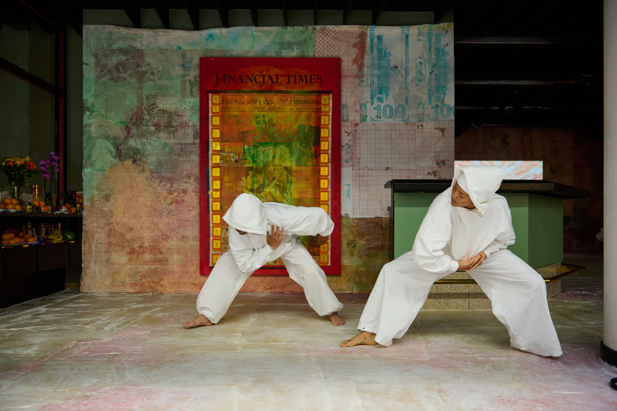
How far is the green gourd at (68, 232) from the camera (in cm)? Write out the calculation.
Edges: (66, 218), (69, 240)
Actual size ≈ 27.3 cm
Apparent size = √((69 - 66)² + (240 - 218)²) = 22 px
Focal length ≈ 370 px
Depth = focal length · actual size / apparent size = 370 · 27.3 / 22 = 459.1 cm
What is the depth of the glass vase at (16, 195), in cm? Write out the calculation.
Edges: (22, 186), (22, 206)
Actual size ≈ 21.1 cm
Apparent size = 206 - 186 = 20 px
Depth = focal length · actual size / apparent size = 370 · 21.1 / 20 = 390.4 cm
